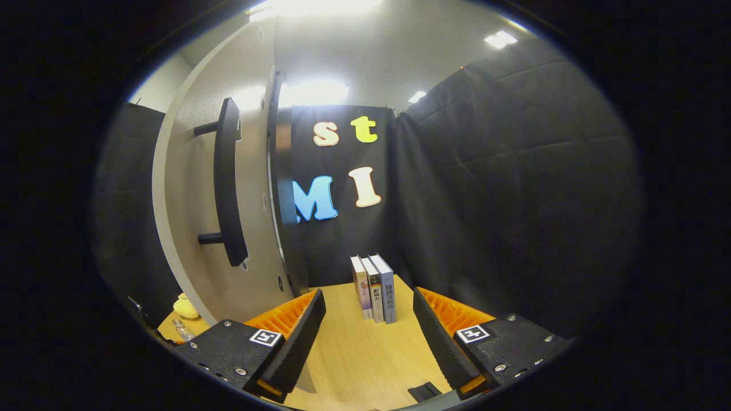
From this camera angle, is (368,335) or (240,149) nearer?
(240,149)

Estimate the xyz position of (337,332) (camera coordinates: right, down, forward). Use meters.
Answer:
(-0.091, 0.433, 0.447)

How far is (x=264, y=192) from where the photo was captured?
0.347 metres

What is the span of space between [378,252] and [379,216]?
28.1 cm

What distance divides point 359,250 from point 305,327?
3.625 ft

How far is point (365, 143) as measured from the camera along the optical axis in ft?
4.312

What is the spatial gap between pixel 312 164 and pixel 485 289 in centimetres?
130.2

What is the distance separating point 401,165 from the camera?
1238mm

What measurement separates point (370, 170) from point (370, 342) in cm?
115.7

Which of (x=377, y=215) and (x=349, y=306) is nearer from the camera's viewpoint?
(x=349, y=306)

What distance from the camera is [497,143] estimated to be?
567 millimetres

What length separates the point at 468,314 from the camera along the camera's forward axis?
8.5cm

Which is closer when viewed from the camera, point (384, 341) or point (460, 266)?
point (384, 341)

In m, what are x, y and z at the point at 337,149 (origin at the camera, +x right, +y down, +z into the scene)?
(-0.205, -0.489, 1.243)

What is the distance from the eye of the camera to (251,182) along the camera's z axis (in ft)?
0.911

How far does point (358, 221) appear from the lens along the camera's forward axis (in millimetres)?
1197

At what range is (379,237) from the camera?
3.988ft
